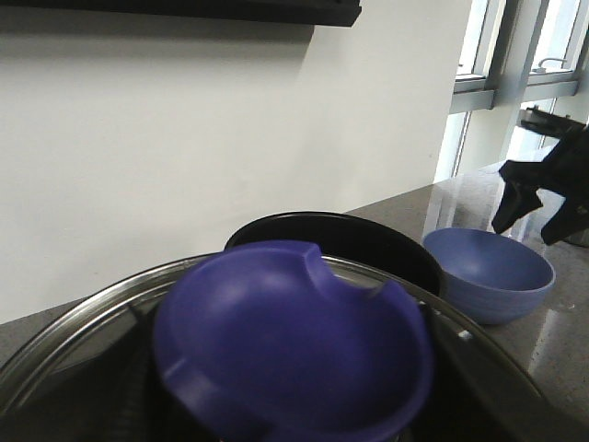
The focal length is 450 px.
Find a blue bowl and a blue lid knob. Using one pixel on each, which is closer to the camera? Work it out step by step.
Blue bowl: at (488, 271), depth ≈ 59.1 cm
Blue lid knob: at (290, 345), depth ≈ 10.5 cm
Depths: 10.5 < 59.1
Answer: blue lid knob
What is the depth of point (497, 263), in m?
0.590
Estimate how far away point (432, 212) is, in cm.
79.8
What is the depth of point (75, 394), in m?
0.071
